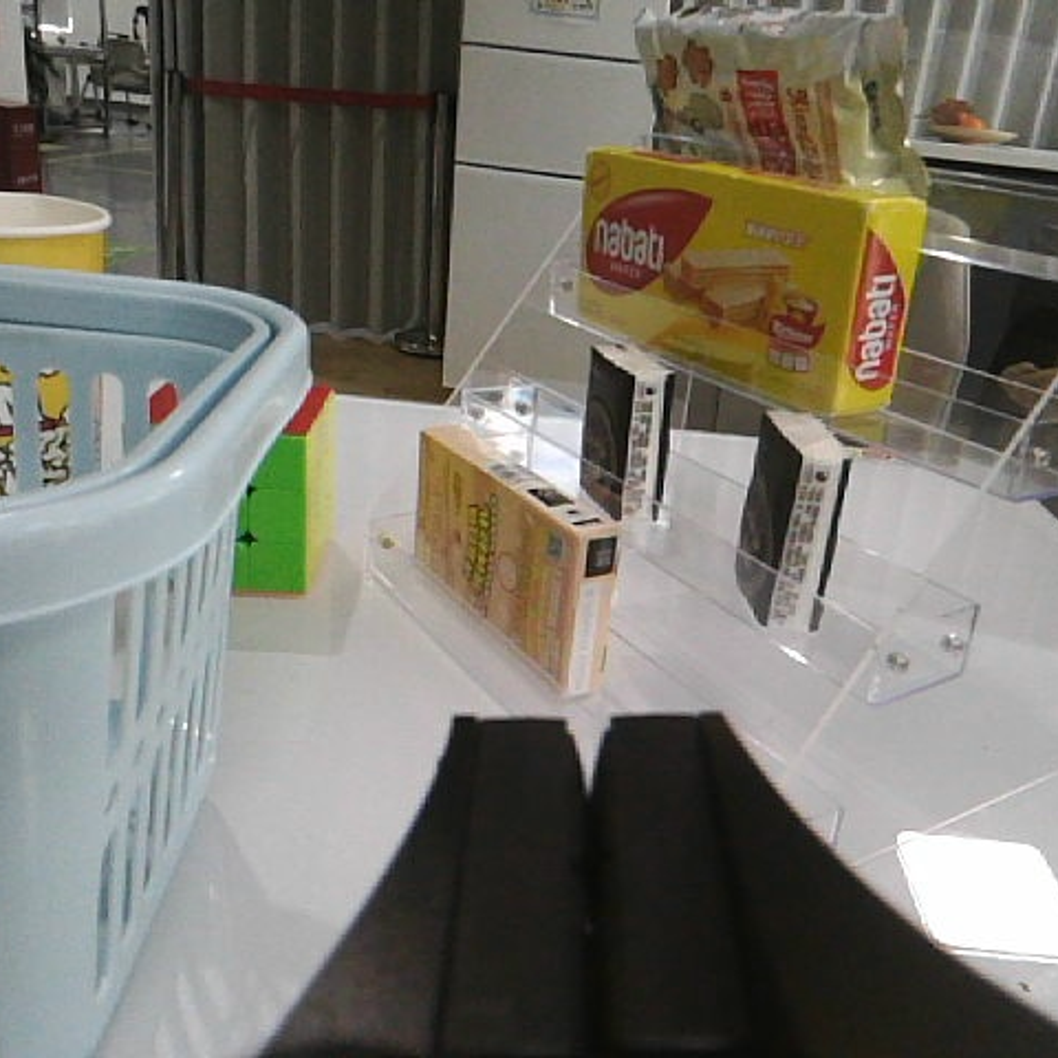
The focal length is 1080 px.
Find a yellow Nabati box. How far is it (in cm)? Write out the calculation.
Position in the image: (768, 281)
Opposite edges: (724, 376), (759, 172)
Apparent size = √((759 - 724)² + (376 - 172)²) = 207 px
Physical size ≈ 9.3 cm
Distance = focal length × physical size / apparent size = 1080 × 9.3 / 207 = 48.5 cm
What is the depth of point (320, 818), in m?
0.415
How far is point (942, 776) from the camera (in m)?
0.481
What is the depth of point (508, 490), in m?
0.514
